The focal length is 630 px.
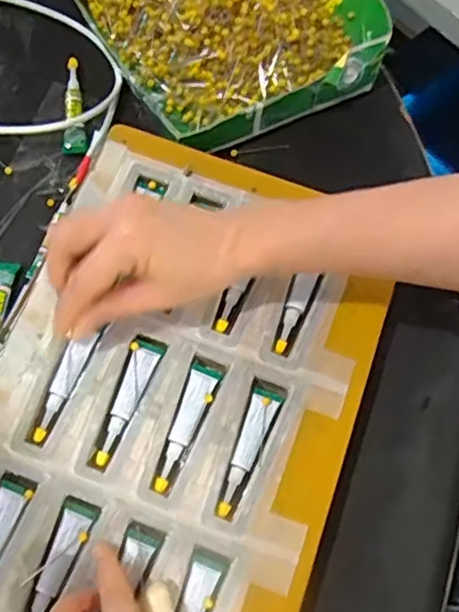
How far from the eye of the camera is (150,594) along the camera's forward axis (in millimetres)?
332

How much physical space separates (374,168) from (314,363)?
0.202 m

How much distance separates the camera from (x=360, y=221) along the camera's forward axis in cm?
35.6

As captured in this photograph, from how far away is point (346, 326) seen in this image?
1.375 feet

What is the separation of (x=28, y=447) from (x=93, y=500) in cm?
5.1

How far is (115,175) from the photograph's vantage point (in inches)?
17.25

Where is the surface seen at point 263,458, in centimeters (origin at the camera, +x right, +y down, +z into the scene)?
(2.0, 9.3, 38.3)

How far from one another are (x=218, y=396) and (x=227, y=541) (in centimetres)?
8.6

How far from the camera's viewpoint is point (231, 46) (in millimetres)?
495

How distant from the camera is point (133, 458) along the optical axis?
373mm

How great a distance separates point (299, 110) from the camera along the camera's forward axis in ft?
1.683

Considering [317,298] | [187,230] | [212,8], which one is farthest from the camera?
[212,8]

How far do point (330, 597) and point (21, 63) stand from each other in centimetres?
46.3

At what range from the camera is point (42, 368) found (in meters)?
0.385

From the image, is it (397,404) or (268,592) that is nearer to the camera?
(268,592)

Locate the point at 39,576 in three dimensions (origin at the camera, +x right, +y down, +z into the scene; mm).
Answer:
(-108, 155, 343)

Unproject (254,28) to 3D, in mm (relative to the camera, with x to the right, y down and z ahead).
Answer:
(17, -205, 491)

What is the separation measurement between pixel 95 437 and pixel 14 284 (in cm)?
13.2

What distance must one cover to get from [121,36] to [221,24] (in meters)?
0.080

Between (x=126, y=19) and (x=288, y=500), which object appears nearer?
(x=288, y=500)

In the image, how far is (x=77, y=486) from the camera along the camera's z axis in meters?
0.363

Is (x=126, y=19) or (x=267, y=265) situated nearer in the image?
(x=267, y=265)

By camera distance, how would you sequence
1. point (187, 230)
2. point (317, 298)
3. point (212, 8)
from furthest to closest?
point (212, 8), point (317, 298), point (187, 230)
